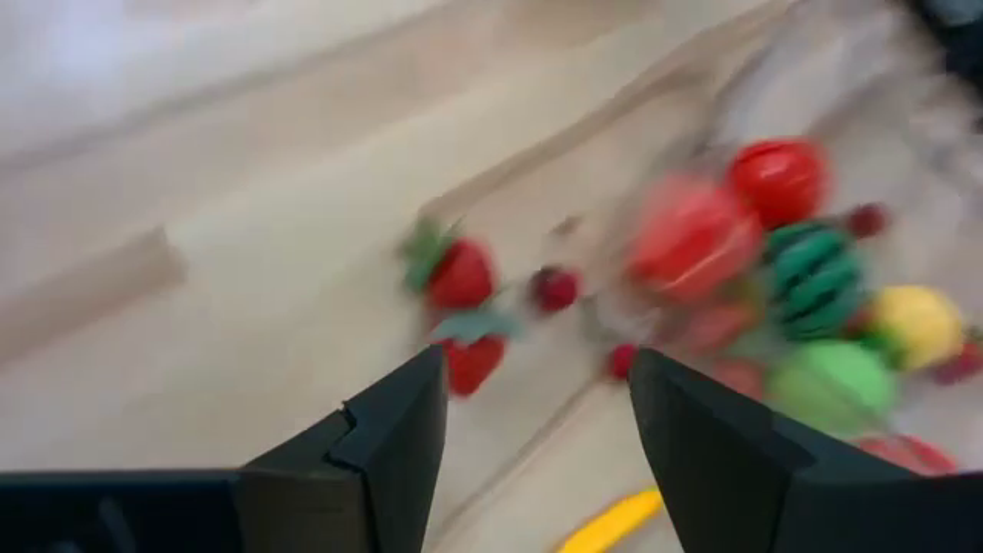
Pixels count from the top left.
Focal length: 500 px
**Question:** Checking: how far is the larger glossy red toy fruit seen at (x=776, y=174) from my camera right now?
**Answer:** Along the camera's viewing axis, the larger glossy red toy fruit seen at (x=776, y=174) is 262 mm out.

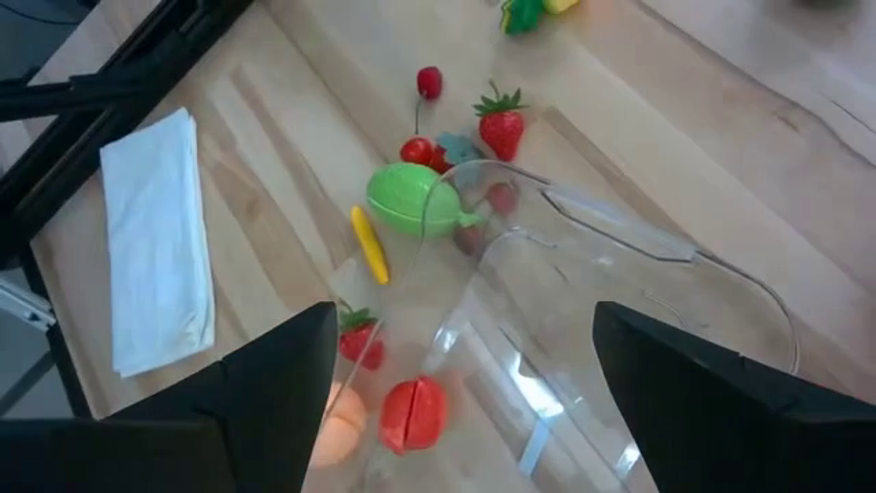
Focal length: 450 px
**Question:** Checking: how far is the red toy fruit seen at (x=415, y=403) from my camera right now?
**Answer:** Along the camera's viewing axis, the red toy fruit seen at (x=415, y=403) is 274 mm out.

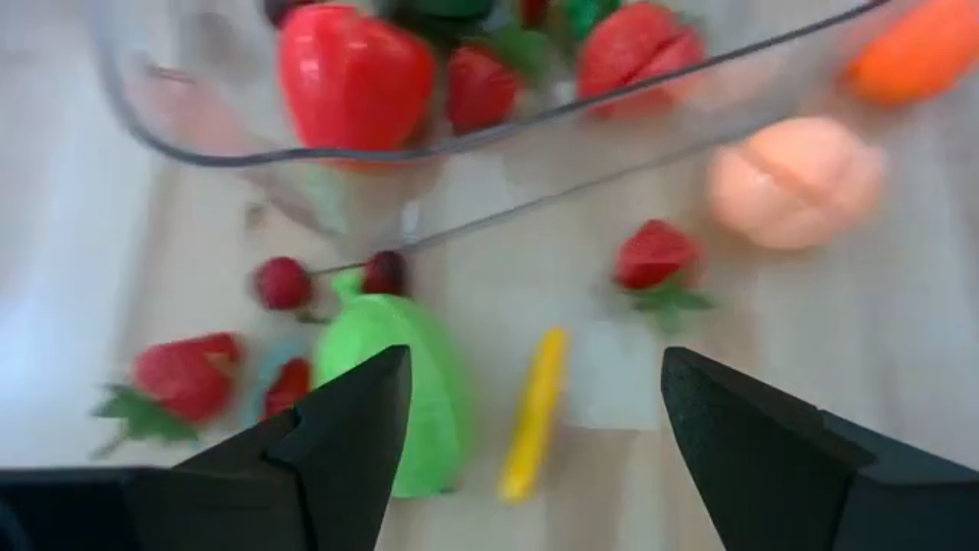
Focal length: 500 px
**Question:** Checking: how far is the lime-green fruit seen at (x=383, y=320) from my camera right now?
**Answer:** Along the camera's viewing axis, the lime-green fruit seen at (x=383, y=320) is 165 mm out.

